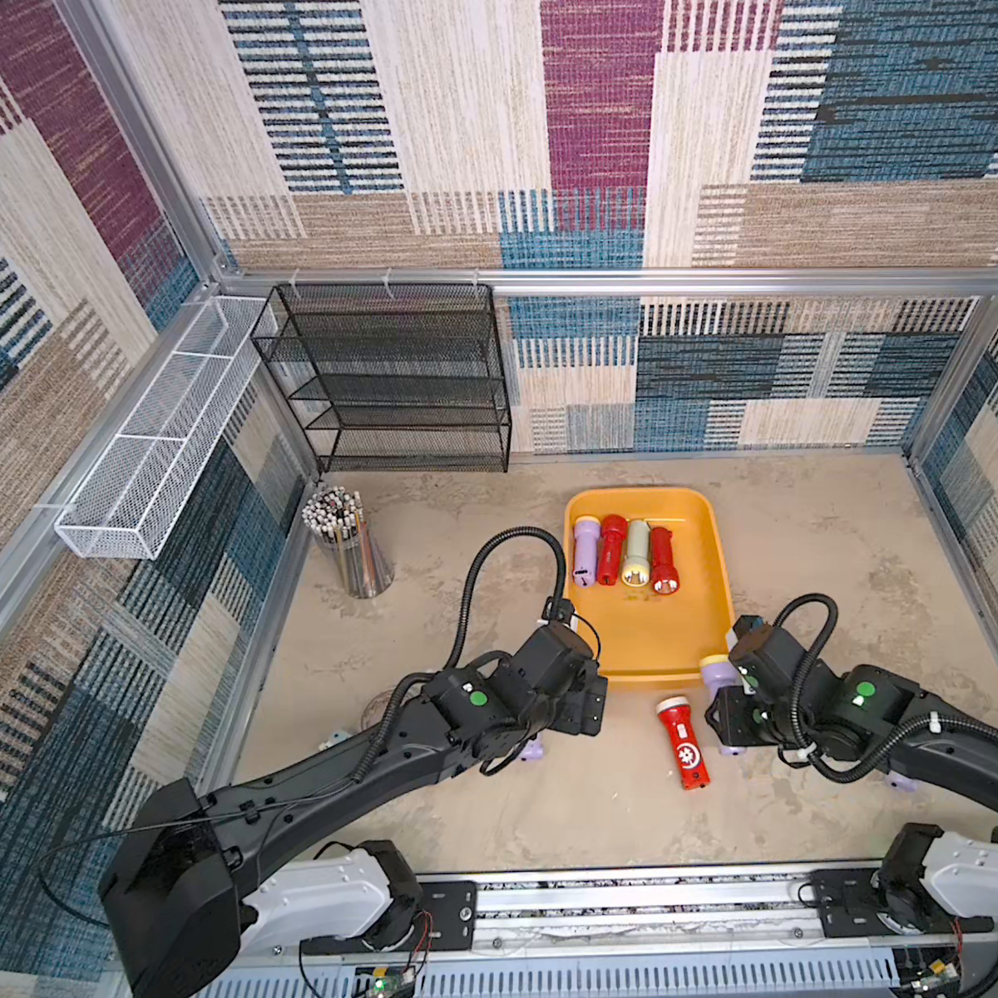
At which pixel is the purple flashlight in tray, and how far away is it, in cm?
(587, 570), 101.3 cm
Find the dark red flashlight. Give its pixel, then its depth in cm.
(614, 528), 107.1 cm
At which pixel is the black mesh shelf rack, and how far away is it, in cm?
(382, 378), 111.4 cm
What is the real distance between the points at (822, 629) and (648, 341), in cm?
62.1
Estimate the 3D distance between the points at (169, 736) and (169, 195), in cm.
71.8
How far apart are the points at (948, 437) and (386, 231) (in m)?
1.03
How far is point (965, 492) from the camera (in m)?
1.12
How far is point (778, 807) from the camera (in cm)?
82.4
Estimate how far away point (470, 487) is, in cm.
118.1
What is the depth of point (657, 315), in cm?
104.2
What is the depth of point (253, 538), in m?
1.06
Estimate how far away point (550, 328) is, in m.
1.05
